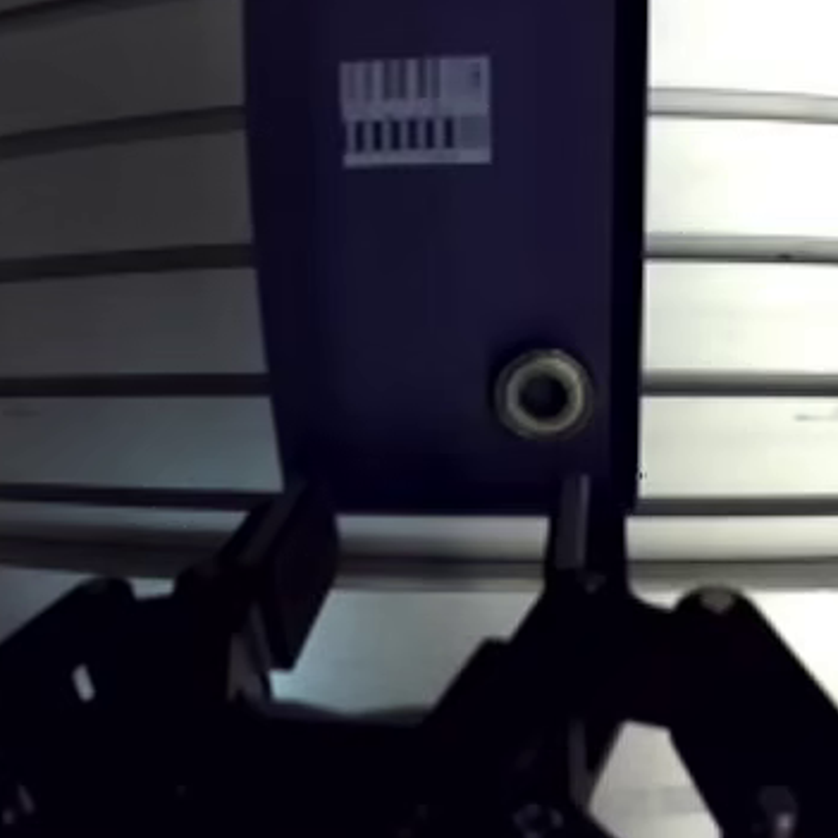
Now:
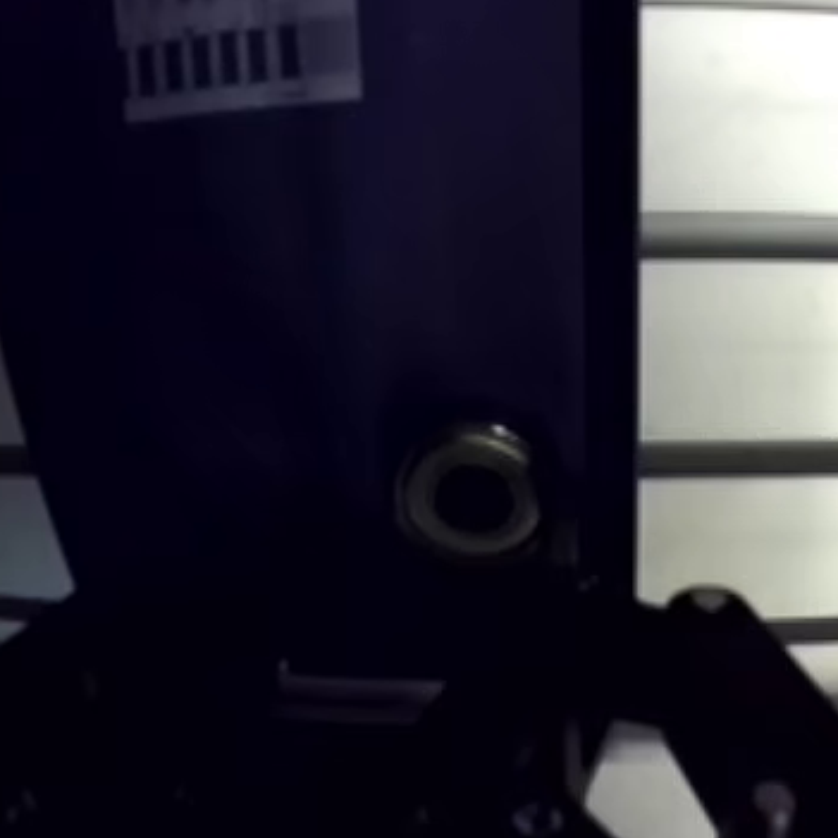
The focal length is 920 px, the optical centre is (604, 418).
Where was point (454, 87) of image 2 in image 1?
[544, 158]
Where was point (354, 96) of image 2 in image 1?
[486, 161]
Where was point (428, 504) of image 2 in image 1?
[516, 401]
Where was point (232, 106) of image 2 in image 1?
[411, 161]
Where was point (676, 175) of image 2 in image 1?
[667, 212]
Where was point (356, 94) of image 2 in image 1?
[488, 159]
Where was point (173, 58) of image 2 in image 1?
[377, 131]
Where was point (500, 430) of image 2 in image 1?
[561, 356]
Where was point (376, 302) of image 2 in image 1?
[491, 280]
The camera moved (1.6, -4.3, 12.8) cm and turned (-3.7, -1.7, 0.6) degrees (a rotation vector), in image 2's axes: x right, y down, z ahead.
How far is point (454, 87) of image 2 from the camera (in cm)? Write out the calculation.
In image 1: (544, 158)
Lens distortion: too large to triangulate
Depth by eye ~ 15.7 cm
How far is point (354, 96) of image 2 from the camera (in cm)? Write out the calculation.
In image 1: (486, 161)
Lens distortion: too large to triangulate
Depth by eye ~ 15.7 cm
